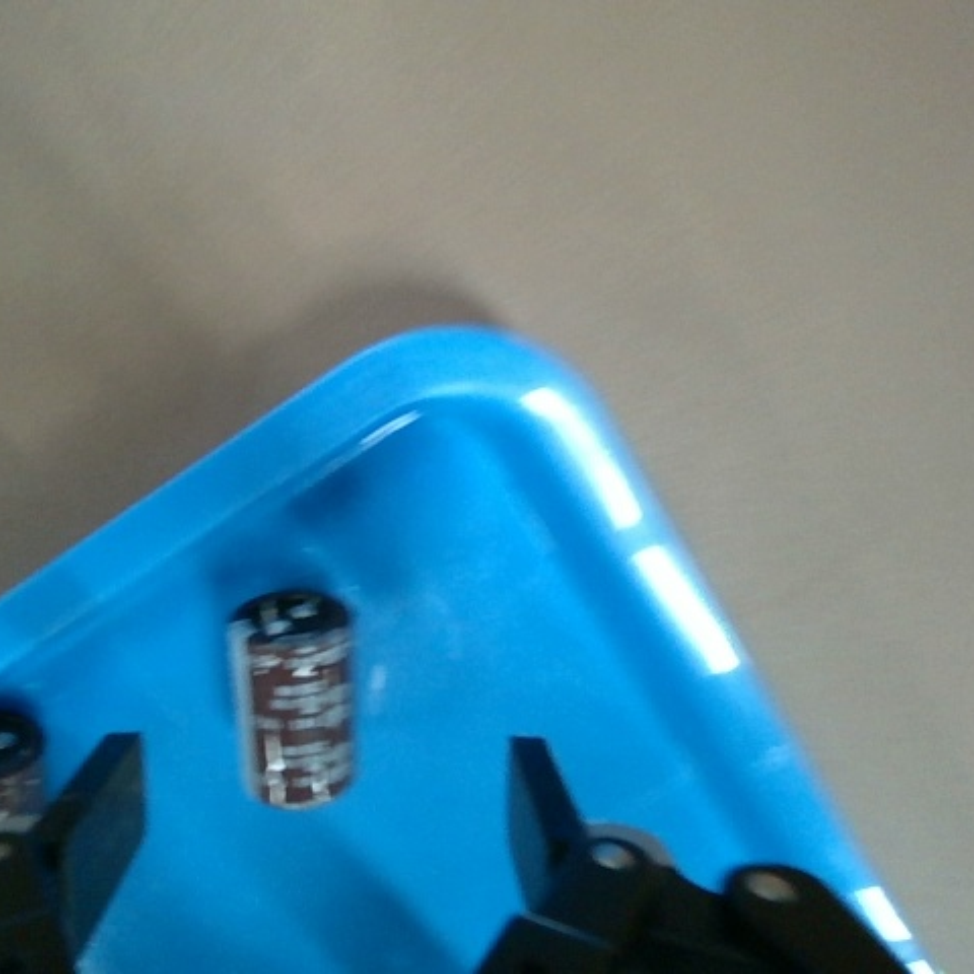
> Given the gripper's current pointing direction, how far ahead of the fingertips is the dark brown electrolytic capacitor?
2.2 centimeters
> Is the dark brown electrolytic capacitor higher or lower than the gripper's aim point in the wrist camera, and by what distance?
1.3 centimeters up
> To get my fingers lined up with the dark brown electrolytic capacitor, which way and how far do I move sideways?
0.9 centimeters left
